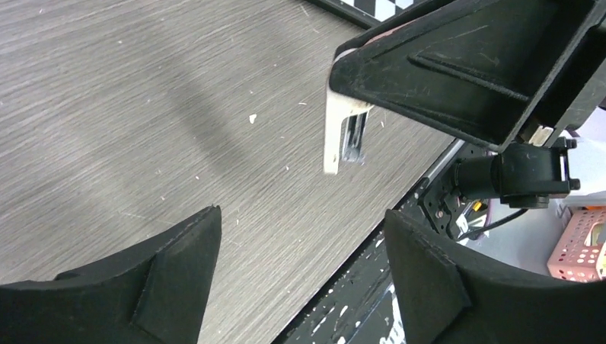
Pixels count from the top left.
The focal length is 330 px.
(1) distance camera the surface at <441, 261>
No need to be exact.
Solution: 8 cm.
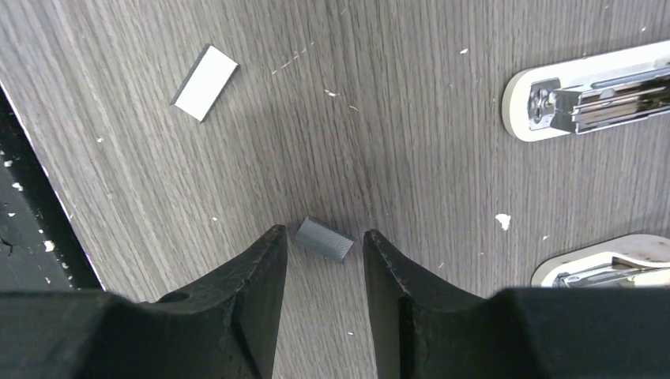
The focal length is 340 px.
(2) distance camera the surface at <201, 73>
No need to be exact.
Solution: 13 cm.
